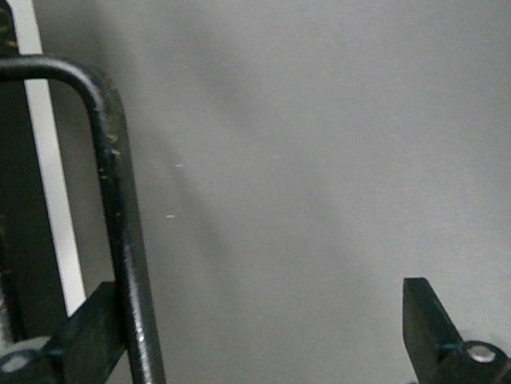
### Side of the black handle bar @ (121,237) with respect to the end effector: left or right?
left

### Say whether I should move up or down, in my camera's view, to point at the black handle bar @ (121,237).
up

